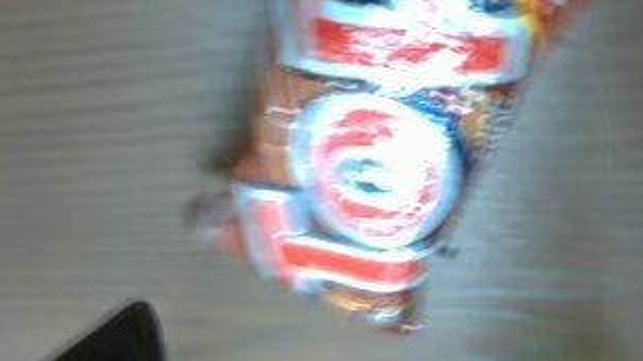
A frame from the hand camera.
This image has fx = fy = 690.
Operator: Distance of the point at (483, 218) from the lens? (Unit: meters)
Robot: 0.143
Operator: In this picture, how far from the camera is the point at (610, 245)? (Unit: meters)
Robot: 0.145
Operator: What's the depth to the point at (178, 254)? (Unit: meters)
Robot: 0.176
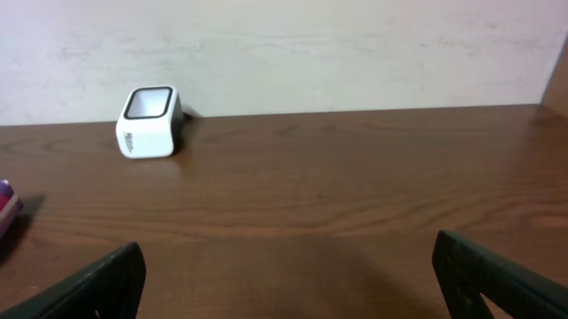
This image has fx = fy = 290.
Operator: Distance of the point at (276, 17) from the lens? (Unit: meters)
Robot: 0.520
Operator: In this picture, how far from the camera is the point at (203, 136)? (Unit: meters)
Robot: 0.544
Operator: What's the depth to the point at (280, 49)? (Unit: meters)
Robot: 0.548
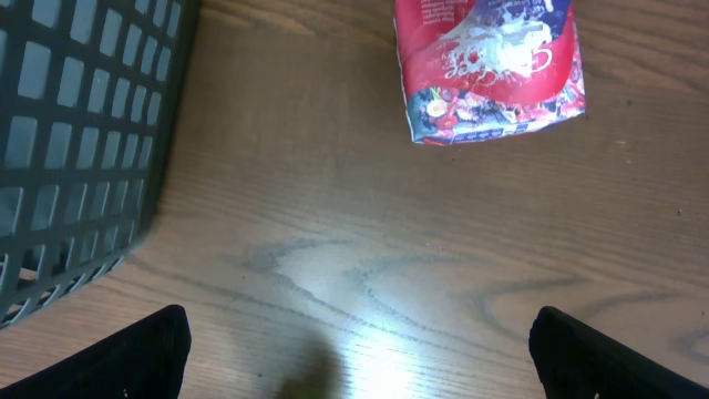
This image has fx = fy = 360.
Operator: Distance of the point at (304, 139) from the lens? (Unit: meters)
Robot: 0.337
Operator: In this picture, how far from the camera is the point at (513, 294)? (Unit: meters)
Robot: 0.334
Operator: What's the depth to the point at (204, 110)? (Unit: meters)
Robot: 0.340
